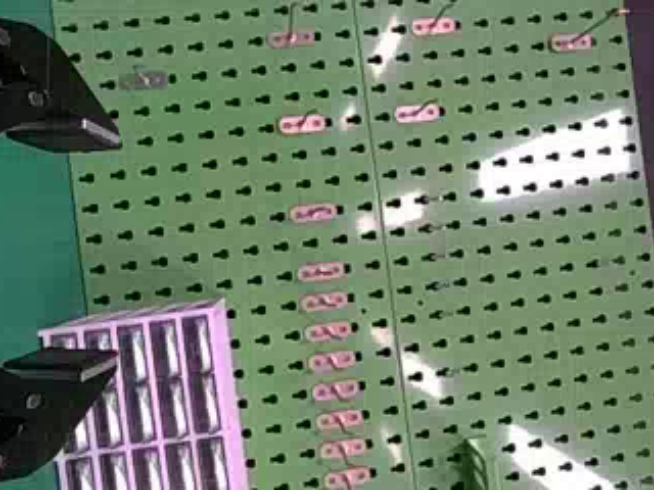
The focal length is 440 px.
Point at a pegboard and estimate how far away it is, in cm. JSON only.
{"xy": [489, 233], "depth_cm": 76.6}
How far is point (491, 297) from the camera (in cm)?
76.4
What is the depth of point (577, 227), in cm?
78.1
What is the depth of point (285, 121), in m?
0.736
